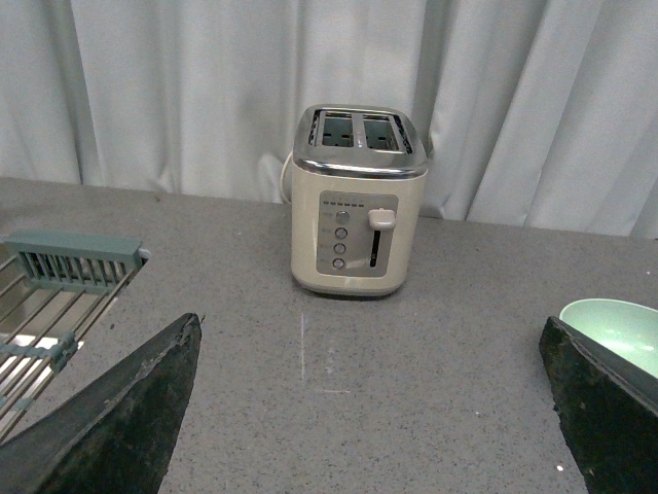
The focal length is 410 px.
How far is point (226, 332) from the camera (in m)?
0.466
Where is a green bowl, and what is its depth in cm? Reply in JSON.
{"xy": [624, 326], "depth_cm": 45.8}
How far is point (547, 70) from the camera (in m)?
0.560
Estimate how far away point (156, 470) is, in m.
0.081
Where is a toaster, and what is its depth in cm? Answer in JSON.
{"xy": [360, 159], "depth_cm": 43.3}
